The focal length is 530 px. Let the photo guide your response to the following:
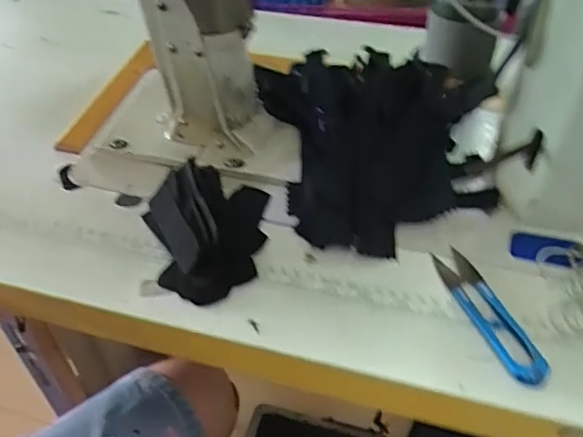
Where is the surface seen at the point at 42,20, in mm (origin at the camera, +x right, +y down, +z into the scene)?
(-325, -259, 713)

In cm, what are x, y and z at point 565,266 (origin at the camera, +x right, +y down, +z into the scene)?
(20.1, 3.5, 38.2)

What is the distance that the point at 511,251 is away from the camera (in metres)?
0.389

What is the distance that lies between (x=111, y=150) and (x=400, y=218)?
26.6 centimetres

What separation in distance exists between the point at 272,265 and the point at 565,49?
0.237m

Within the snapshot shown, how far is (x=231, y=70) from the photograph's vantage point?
0.408 metres

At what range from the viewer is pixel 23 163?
486 millimetres

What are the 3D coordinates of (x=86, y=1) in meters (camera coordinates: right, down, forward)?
(-0.272, -0.289, 0.721)

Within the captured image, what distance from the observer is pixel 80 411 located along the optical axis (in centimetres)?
50.4

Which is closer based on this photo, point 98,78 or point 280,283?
point 280,283

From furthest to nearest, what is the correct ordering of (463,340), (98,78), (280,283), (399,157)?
(98,78)
(399,157)
(280,283)
(463,340)

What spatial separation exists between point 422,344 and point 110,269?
8.81 inches

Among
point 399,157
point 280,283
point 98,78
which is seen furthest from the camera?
point 98,78

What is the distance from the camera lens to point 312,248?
1.329 ft

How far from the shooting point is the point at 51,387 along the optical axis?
760 mm

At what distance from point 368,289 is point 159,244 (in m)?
0.160

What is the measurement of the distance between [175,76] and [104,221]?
0.128 m

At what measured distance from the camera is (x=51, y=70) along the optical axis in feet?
2.337

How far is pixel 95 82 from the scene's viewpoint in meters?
0.683

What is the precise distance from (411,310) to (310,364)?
0.080 meters

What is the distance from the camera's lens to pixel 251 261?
387 mm

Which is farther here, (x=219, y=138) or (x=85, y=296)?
(x=219, y=138)

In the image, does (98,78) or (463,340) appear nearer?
(463,340)
